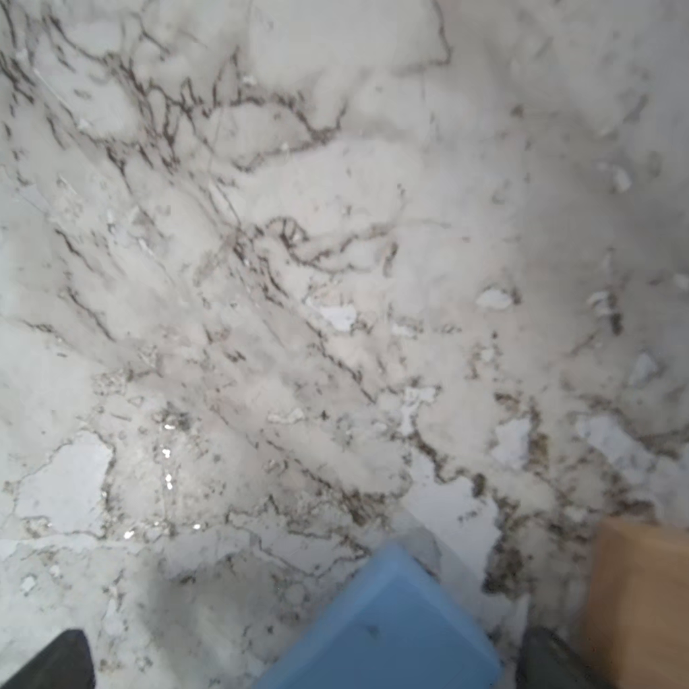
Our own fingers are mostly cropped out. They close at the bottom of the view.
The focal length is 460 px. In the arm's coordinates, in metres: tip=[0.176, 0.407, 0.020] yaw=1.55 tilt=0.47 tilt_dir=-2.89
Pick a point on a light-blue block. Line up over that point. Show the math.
Light-blue block: at (394, 661)
Spot straight below the gripper: (295, 661)
Gap right in the picture ≈ 0.020 m
Gap up in the picture ≈ 0.003 m
Picture right, in the arm's axes = (cos(yaw), sin(yaw)) = (cos(1.55), sin(1.55)) = (0.021, 1.000)
Picture up, in the arm's axes = (-sin(yaw), cos(yaw)) = (-1.000, 0.021)
Move = gap right × picture right + gap up × picture up = 0.020 × (0.021, 1.000) + 0.003 × (-1.000, 0.021) = (-0.003, 0.020) m
New position = tip + move = (0.176, 0.407) + (-0.003, 0.020) = (0.173, 0.427) m
Length of the move = √((-0.003)² + 0.020²) = 0.02022 m
Lined up before moving (within 0.02 m)? 0.02022 ≥ 0.02, so no
